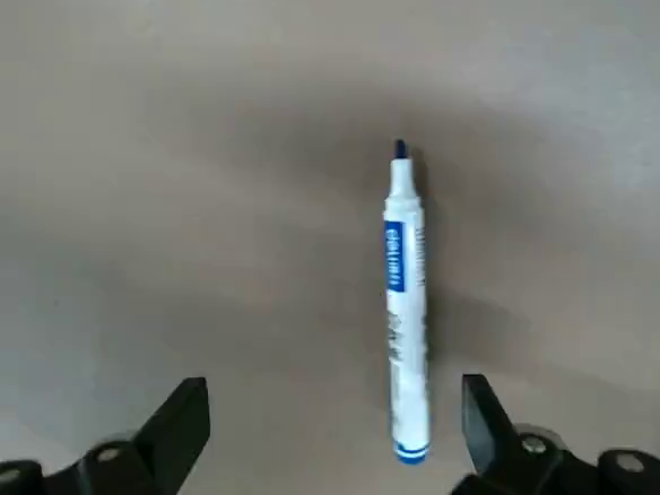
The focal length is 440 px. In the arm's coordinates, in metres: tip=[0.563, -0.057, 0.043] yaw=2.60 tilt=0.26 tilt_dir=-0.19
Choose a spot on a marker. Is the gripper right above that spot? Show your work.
Marker: pixel (405, 304)
Spot straight below the gripper: (365, 332)
Error right in the image ≈ 0.019 m
Error up in the image ≈ 0.019 m
Image right, in the arm's axes = (cos(yaw), sin(yaw)) = (cos(2.60), sin(2.60)) = (-0.857, 0.516)
Image up, in the arm's axes = (-sin(yaw), cos(yaw)) = (-0.516, -0.857)
Move = error right × image right + error up × image up = 0.019 × (-0.857, 0.516) + 0.019 × (-0.516, -0.857) = (-0.026, -0.006) m
Goal = tip + move = (0.563, -0.057) + (-0.026, -0.006) = (0.537, -0.063) m
Distance to move = √((-0.026)² + (-0.006)²) = 0.027 m
Lined up (within 0.02 m)? 0.027 ≥ 0.02, so no
